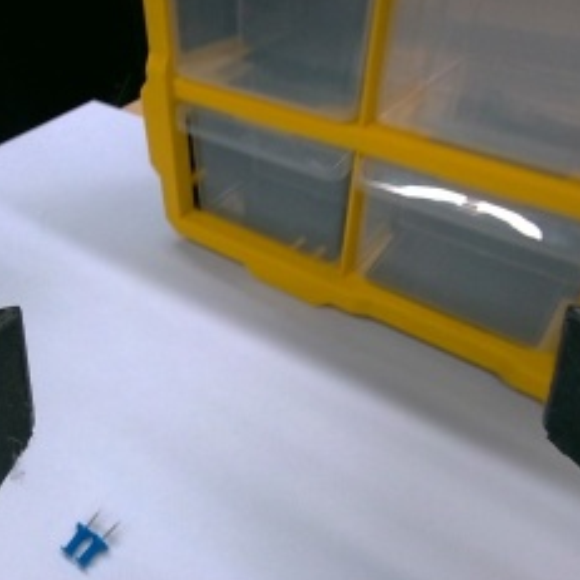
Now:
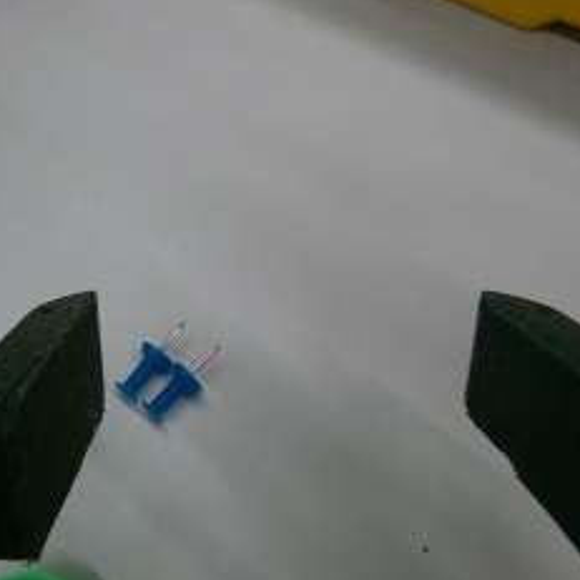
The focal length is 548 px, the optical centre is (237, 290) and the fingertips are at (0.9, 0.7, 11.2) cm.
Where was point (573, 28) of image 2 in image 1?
[338, 307]
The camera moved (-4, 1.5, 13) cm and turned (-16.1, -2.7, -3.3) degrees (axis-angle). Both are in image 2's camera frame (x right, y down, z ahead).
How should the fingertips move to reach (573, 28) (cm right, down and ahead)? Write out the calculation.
In image 1: (338, 307)
Lens distortion: small
Corrected for the turn = (338, 307) rotated by (16.1, 2.7, 3.3) degrees = (372, 156)
Disparity in x = 372 - 573 = -201 px
Pixels from centre = 372 - 237 = 135 px
Depth = (focal length * move right - pixels from centre * move ahead) / disparity = (548 * (-4) - 135 * 13) / (-201) = (-2192 - 1755) / (-201) = -3947 / (-201) = 19.6 cm
Right of the camera = (x - centre x) * depth / focal length = (573 - 237) * 19.6 / 548 = 12.0 cm
Down from the camera = (y - centre y) * depth / focal length = (28 - 290) * 19.6 / 548 = -9.4 cm
Offset = (right, down, depth) - fingertips = (12.0, -9.4, 19.6) - (0.9, 0.7, 11.2) = (11.1, -10.1, 8.4) cm
Is that point where the fingertips would close? no
